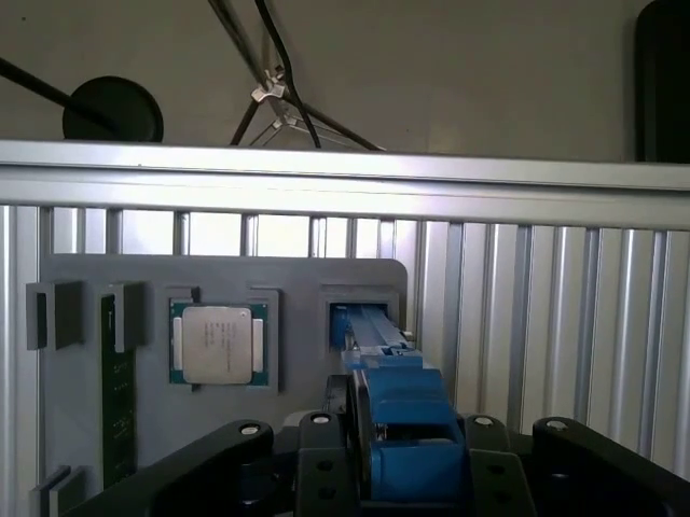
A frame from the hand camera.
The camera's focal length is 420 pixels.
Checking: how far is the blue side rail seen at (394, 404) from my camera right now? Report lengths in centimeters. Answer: The blue side rail seen at (394, 404) sits about 10.2cm away.
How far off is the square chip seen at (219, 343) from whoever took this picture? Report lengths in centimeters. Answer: The depth is 22.6cm.
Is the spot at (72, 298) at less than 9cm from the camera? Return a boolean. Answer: false
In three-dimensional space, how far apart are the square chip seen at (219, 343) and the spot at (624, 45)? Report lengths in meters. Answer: ~1.261m
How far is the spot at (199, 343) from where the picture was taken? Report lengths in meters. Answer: 0.226m or so.
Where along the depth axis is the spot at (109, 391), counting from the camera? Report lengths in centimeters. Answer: I'd say 22.2cm.
